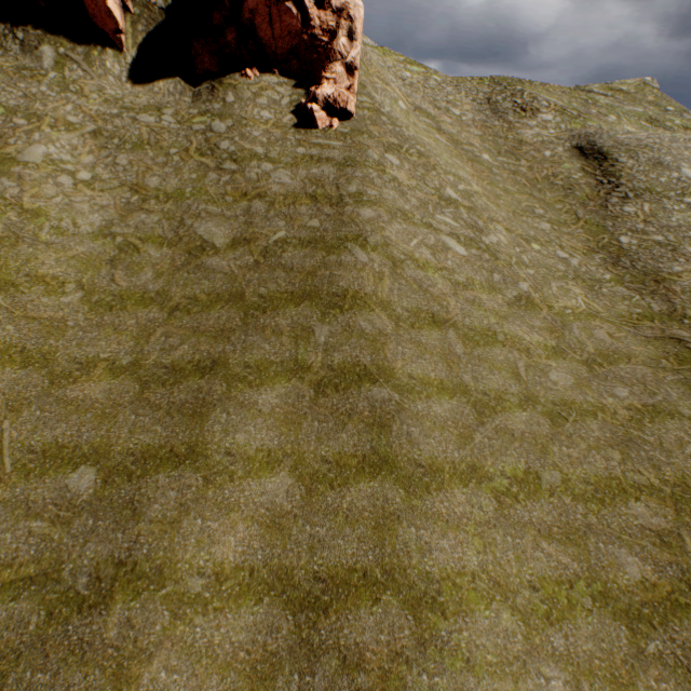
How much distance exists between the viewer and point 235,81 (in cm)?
2158

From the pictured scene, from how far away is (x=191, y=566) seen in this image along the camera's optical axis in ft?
29.5

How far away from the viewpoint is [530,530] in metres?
10.6

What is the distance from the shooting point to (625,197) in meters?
25.2

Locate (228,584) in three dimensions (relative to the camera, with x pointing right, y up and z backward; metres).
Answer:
(-3.04, -6.20, -8.95)

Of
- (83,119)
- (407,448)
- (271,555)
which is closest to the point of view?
(271,555)

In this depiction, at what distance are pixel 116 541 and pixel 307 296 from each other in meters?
9.81

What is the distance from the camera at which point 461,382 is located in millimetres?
13445

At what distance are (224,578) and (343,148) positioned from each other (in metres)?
20.3

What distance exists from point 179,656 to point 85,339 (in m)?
10.6

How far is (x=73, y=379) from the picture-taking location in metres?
12.0

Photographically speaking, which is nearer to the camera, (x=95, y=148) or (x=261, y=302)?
(x=261, y=302)

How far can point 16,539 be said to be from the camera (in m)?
9.38

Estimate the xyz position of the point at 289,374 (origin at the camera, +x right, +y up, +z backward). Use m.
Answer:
(-1.99, -1.02, -12.36)

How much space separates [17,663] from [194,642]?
12.9 ft

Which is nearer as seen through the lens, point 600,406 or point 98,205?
point 600,406

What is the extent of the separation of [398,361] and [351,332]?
2.11m

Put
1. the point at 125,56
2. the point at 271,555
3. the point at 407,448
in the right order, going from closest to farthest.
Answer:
the point at 271,555 → the point at 407,448 → the point at 125,56

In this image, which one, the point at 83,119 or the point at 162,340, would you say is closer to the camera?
the point at 162,340

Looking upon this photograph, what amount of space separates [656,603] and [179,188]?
79.0 feet

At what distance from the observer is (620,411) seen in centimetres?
1387

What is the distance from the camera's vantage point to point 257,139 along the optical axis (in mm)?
19312

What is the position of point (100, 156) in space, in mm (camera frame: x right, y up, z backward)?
(-12354, 9572, -17453)
